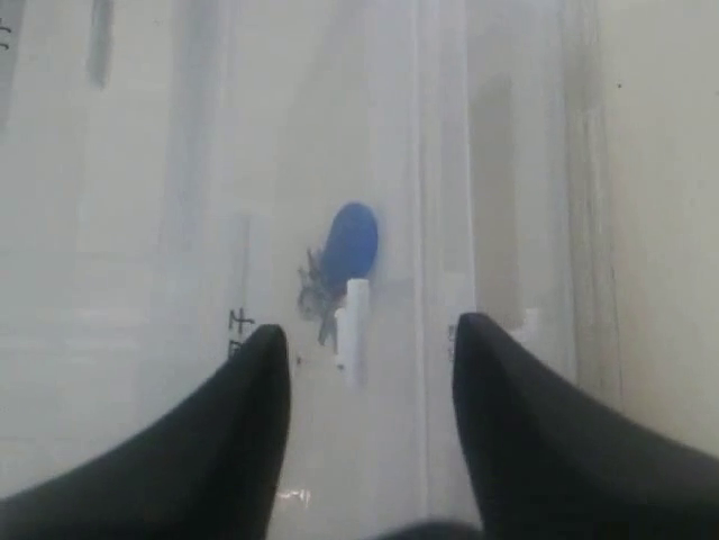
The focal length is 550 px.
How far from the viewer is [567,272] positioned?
224 millimetres

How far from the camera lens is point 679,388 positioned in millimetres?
174

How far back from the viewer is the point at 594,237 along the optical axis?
0.213 meters

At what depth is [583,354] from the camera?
0.212m

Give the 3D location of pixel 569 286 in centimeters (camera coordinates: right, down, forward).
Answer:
(8.5, 1.7, 22.3)

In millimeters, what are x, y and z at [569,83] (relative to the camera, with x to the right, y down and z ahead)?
(89, -68, 235)

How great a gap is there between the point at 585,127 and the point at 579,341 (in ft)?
0.278

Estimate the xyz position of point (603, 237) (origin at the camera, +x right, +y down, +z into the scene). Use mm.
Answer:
(92, -3, 209)

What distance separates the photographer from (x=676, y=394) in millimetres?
174

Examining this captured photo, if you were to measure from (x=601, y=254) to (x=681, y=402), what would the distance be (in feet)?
0.191

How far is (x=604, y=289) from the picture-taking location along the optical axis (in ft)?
0.675

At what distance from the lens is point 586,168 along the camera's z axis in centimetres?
22.0

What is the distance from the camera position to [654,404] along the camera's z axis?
0.181 metres

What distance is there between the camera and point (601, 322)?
20.5 cm

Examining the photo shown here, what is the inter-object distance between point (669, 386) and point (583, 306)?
0.146 ft
